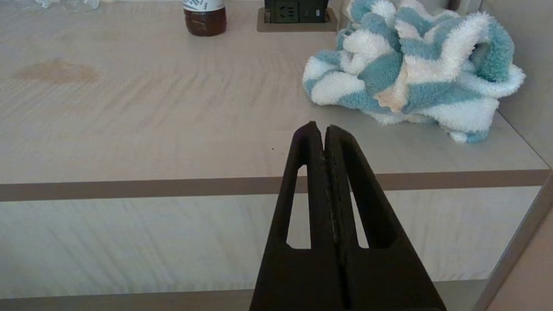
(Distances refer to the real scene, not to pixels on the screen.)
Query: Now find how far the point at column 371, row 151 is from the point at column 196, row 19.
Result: ~364 mm
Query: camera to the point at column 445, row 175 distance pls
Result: Somewhere near 304 mm.
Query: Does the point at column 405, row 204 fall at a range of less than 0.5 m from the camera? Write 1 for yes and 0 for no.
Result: 1
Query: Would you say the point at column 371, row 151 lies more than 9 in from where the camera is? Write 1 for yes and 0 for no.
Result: 1
